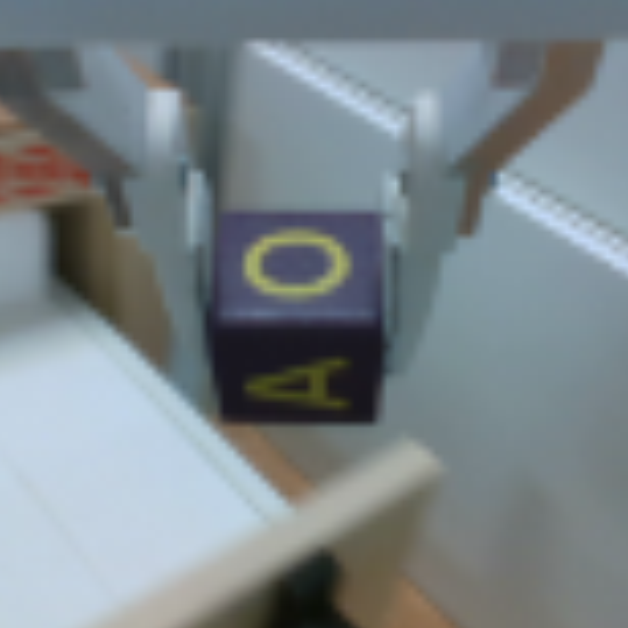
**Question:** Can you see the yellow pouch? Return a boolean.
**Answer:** False

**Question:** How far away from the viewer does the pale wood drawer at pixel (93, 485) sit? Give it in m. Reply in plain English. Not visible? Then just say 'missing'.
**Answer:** Looking through the camera, the pale wood drawer at pixel (93, 485) is about 0.36 m away.

